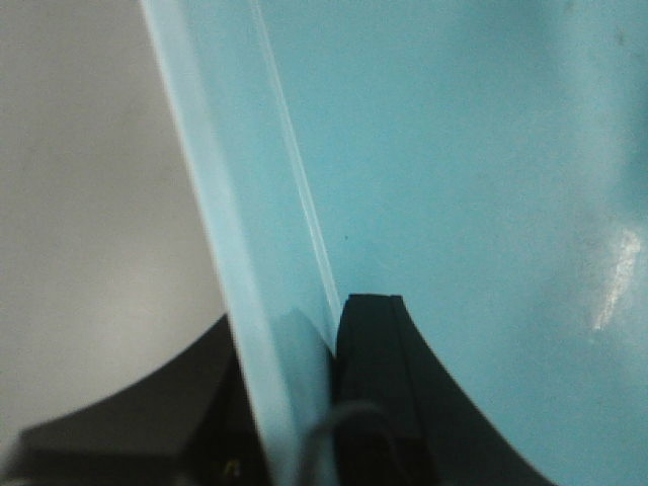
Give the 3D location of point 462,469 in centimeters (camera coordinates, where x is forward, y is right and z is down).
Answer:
(6.1, 1.8, 3.0)

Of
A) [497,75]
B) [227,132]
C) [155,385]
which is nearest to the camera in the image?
[155,385]

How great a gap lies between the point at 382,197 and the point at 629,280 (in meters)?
0.090

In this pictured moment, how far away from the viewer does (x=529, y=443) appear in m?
0.179

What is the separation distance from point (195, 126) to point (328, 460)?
3.44 inches

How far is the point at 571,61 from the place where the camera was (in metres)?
0.175

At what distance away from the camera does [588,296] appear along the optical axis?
0.581 ft

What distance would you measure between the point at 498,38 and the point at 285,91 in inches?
3.04

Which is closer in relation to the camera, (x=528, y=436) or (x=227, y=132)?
(x=227, y=132)

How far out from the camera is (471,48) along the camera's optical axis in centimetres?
17.6

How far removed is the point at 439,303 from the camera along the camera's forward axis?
0.602 ft

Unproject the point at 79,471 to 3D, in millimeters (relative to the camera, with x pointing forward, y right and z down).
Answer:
(52, -24, 26)

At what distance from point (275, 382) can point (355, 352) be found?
0.070 ft

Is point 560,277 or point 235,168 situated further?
point 560,277

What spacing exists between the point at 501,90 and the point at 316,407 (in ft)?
0.459

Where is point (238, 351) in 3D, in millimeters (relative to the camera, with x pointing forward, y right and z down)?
(82, -12, 22)

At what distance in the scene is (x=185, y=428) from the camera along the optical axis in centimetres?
6.2

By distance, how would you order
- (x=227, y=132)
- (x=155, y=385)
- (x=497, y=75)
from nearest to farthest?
(x=155, y=385)
(x=227, y=132)
(x=497, y=75)

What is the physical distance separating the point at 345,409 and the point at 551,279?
0.423 feet

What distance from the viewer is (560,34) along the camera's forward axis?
0.176m

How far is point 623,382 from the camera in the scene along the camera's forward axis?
0.574ft

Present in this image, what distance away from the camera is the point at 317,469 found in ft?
0.249

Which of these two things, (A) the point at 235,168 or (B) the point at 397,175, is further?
(B) the point at 397,175
